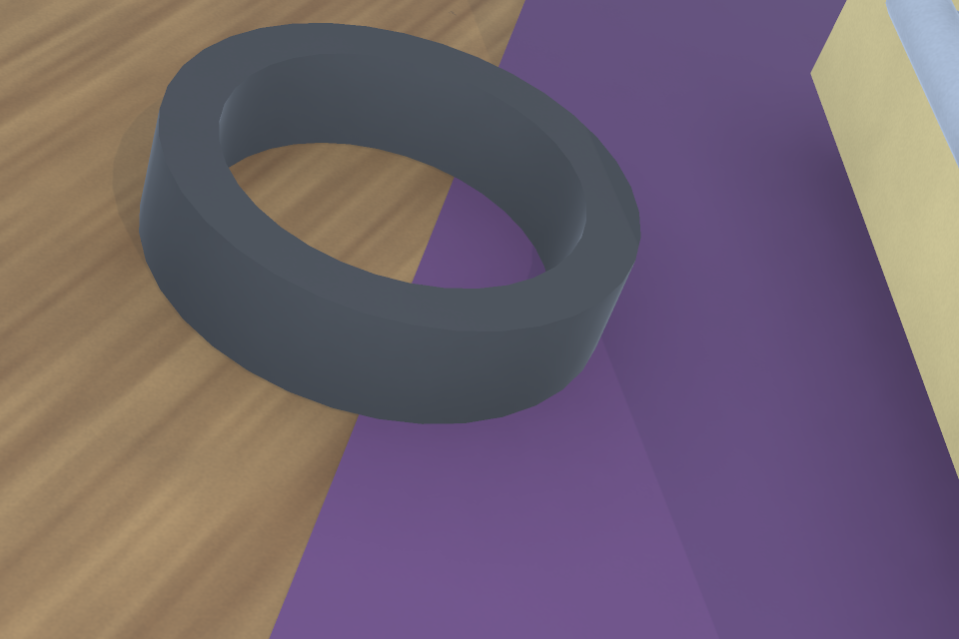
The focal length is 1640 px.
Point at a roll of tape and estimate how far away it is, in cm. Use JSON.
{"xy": [352, 312], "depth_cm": 29.0}
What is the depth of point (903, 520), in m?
0.328
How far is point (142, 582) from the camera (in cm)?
26.2
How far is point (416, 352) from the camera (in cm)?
29.5
